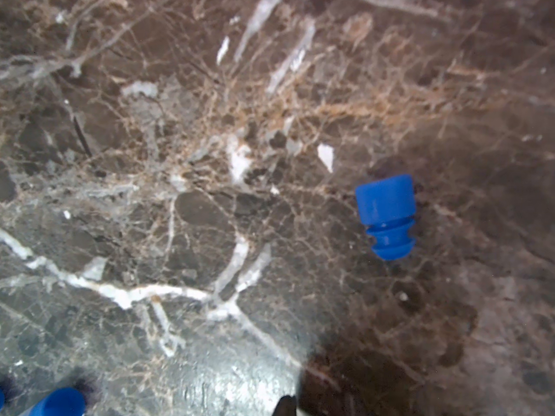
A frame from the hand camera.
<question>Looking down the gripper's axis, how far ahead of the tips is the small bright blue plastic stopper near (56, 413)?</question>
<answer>11 millimetres</answer>
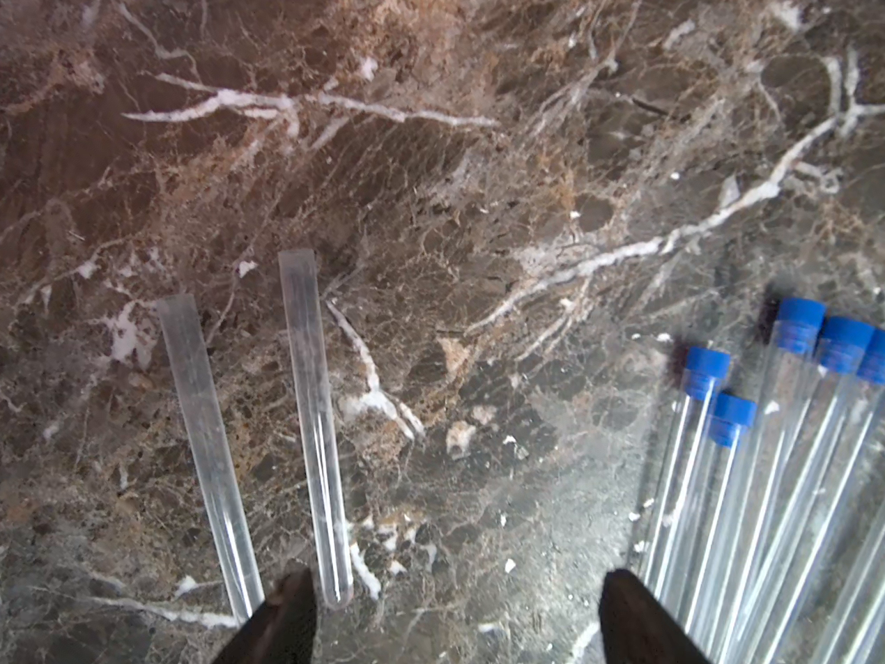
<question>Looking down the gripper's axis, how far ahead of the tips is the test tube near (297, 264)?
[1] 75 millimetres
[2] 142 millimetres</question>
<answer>[2] 142 millimetres</answer>
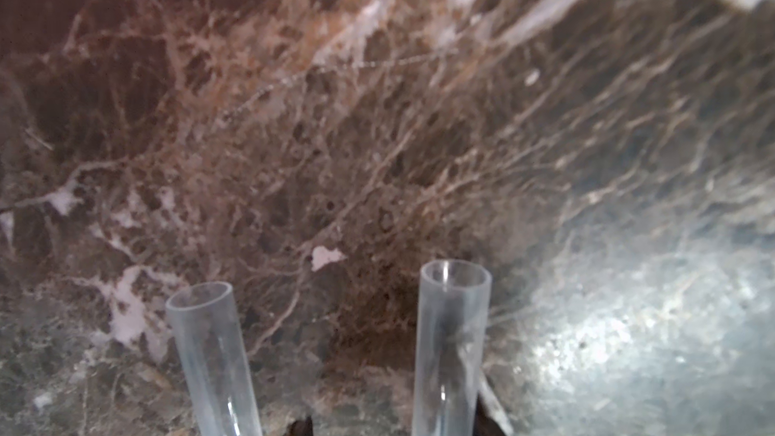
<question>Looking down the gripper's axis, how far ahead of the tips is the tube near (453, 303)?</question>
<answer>7 millimetres</answer>
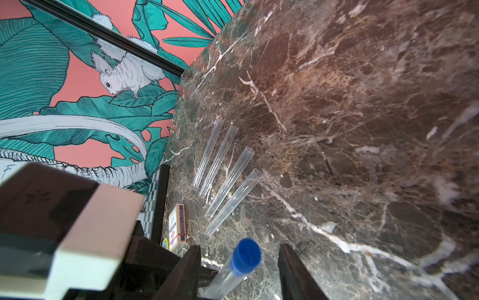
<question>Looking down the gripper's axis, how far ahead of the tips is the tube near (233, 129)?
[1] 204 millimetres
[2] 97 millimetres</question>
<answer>[1] 204 millimetres</answer>
